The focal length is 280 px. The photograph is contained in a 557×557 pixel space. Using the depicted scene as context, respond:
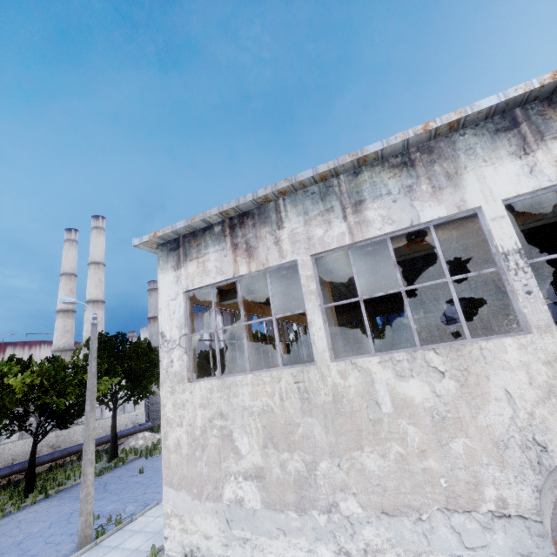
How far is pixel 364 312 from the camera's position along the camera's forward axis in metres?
6.39

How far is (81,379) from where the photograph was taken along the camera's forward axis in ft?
66.0

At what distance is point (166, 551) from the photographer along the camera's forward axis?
6.95 metres

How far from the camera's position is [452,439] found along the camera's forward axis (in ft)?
16.9

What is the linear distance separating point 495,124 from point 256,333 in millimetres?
31644

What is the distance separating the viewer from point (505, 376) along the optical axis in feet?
16.5

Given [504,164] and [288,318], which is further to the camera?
[288,318]

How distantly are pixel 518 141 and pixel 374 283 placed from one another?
15.0 metres

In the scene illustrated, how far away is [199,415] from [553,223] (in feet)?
55.4

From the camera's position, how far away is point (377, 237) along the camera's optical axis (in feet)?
21.6

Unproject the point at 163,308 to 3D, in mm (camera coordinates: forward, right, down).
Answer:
(8664, -3587, 934)

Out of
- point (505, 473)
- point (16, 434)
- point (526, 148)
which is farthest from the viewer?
point (16, 434)

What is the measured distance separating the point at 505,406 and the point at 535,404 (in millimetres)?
440

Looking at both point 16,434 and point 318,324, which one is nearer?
point 318,324

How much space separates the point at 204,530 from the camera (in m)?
6.66

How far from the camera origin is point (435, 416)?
5.32m

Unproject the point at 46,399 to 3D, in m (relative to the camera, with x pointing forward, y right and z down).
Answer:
(16.98, -14.14, 7.35)

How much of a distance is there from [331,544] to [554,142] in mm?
9115

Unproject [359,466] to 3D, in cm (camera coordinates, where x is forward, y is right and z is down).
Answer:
(566, 164, 381)

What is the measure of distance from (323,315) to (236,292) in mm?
5205

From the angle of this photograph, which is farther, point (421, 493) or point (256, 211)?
point (256, 211)

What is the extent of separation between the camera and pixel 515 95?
18.1 feet

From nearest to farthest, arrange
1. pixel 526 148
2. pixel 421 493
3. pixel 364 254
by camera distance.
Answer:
pixel 421 493
pixel 526 148
pixel 364 254
